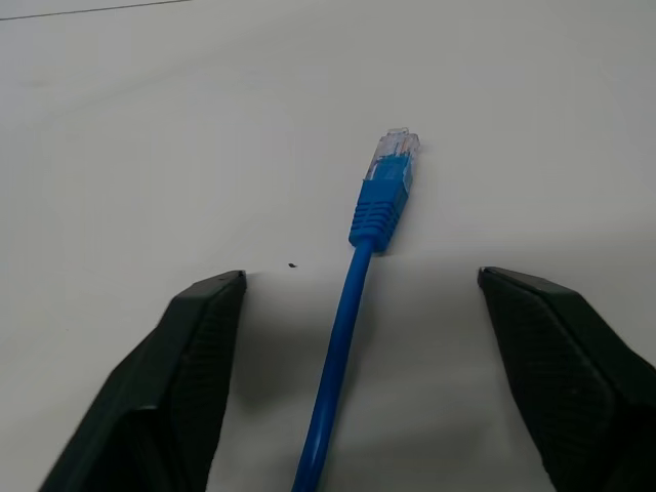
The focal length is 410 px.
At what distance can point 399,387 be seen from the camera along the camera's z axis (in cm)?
8.9

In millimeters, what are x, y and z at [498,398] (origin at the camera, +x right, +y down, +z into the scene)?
(39, 33, 88)

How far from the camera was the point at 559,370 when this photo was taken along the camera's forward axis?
68 mm

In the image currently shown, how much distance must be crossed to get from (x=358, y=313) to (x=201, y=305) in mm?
40

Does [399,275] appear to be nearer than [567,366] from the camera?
No

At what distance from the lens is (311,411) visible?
0.087 m

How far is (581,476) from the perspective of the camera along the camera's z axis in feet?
0.208

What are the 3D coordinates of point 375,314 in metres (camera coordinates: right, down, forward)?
(0.013, 0.017, 0.098)

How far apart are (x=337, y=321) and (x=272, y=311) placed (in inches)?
0.73

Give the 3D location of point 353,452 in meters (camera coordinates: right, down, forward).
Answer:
(0.006, 0.043, 0.083)

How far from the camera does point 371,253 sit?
0.325 feet

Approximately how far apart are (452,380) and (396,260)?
0.032 m

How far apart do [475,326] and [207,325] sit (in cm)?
6.2

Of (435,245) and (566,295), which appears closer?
(566,295)

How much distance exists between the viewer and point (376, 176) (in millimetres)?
109

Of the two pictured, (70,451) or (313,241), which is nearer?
(70,451)

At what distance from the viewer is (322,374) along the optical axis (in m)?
0.086

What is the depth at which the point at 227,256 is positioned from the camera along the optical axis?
10.8 centimetres

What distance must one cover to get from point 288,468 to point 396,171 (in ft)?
0.247

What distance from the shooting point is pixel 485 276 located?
0.091 m
